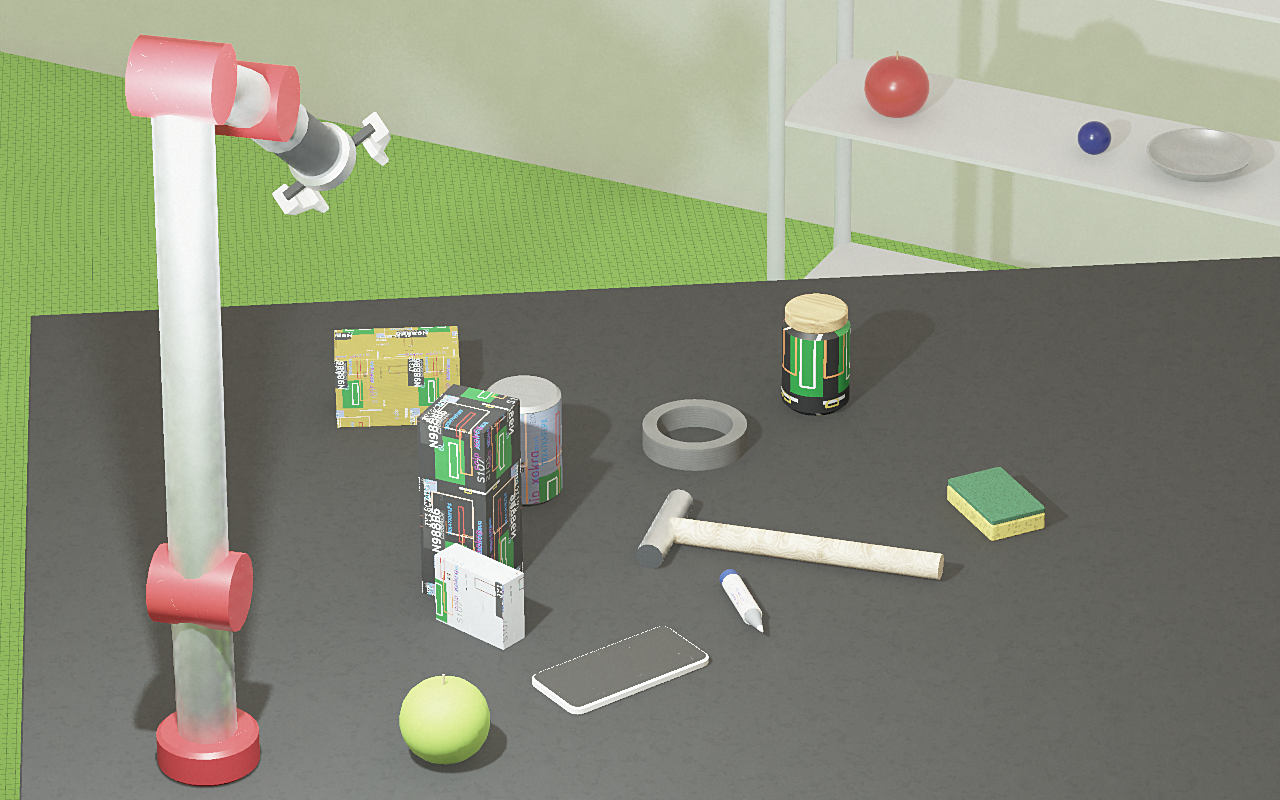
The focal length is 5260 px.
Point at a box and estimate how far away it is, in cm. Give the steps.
Pixel: (470, 478)
Edge pixels: (419, 490), (520, 488)
Size in pixels = sqrt((520 - 419)^2 + (490 - 488)^2) = 101 px
True size: about 9.8 cm
Distance from the camera = focal length * true size / size in pixels = 5260 * 9.8 / 101 = 510.4 cm
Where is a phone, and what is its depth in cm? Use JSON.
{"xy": [619, 670], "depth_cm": 484.6}
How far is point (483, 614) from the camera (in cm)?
489.4
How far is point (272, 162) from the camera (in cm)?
790.8
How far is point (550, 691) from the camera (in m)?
4.82
